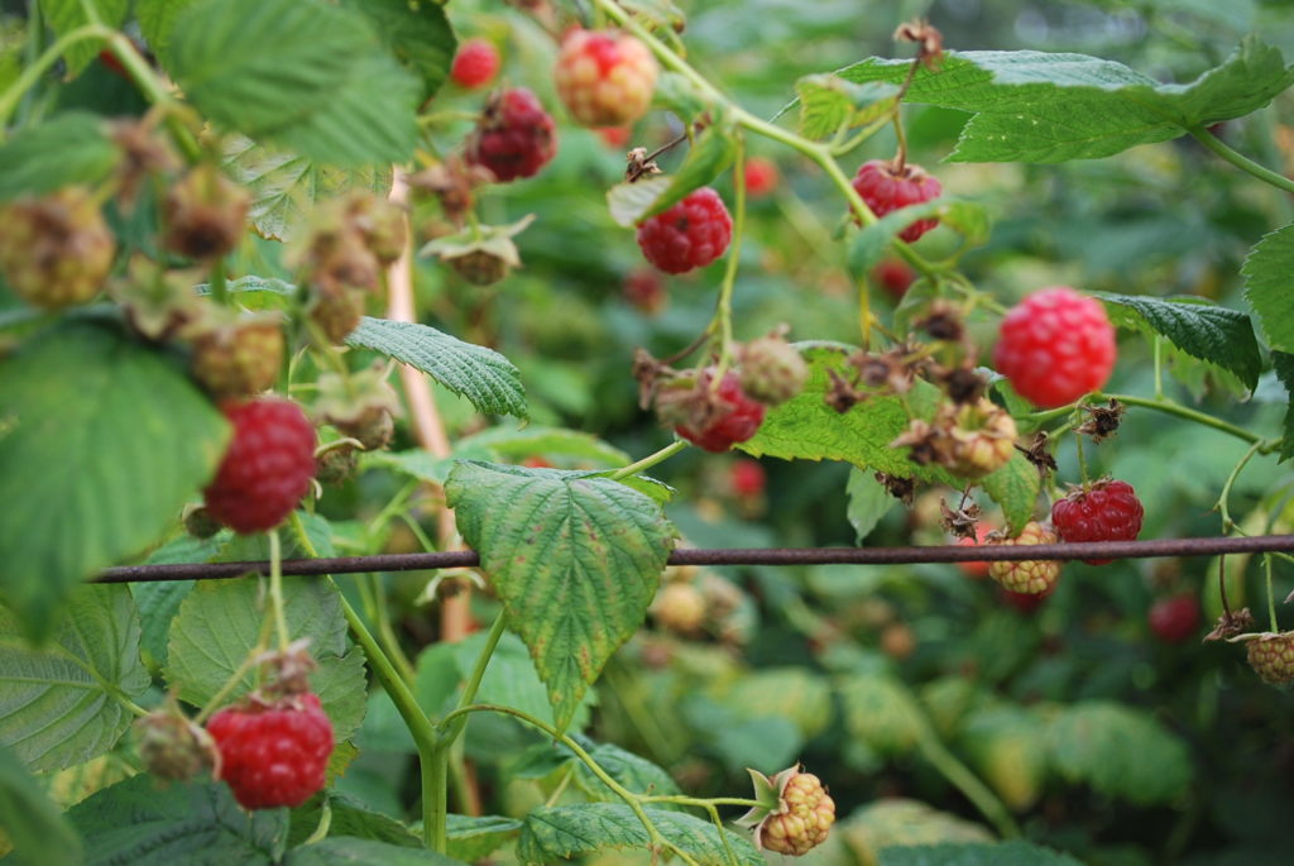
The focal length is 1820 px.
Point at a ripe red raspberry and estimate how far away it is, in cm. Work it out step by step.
Position in the image: (263, 465)
Edges: (239, 531), (284, 400)
Span in the image = sqrt((284 - 239)^2 + (531 - 400)^2) = 139 px
Physical span ≈ 2.1 cm
Depth = focal length * physical span / span in the image = 1820 * 2.1 / 139 = 27.5 cm
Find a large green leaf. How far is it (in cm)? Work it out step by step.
Position in the image: (564, 564)
Edges: (509, 467), (610, 652)
Span in the image = sqrt((610 - 509)^2 + (652 - 467)^2) = 211 px
Physical span ≈ 3.8 cm
Depth = focal length * physical span / span in the image = 1820 * 3.8 / 211 = 32.8 cm
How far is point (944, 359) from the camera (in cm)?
28.9
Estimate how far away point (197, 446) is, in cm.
25.8
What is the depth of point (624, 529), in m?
0.33
